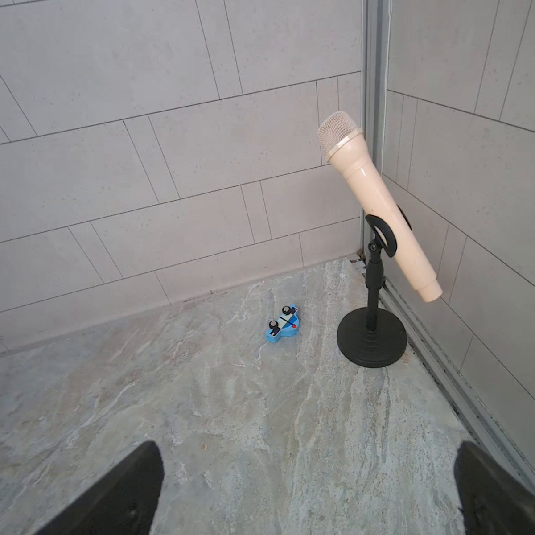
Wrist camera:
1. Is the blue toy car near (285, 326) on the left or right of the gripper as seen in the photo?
Left.
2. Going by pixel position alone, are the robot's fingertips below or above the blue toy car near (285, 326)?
In the photo, the robot's fingertips are below the blue toy car near (285, 326).
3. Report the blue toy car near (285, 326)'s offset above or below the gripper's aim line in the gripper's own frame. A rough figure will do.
Shift 8 in down.
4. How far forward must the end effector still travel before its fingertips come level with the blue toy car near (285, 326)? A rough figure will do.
About 15 in, forward only.
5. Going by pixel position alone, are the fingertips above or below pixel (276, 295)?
In the image, the fingertips are below pixel (276, 295).
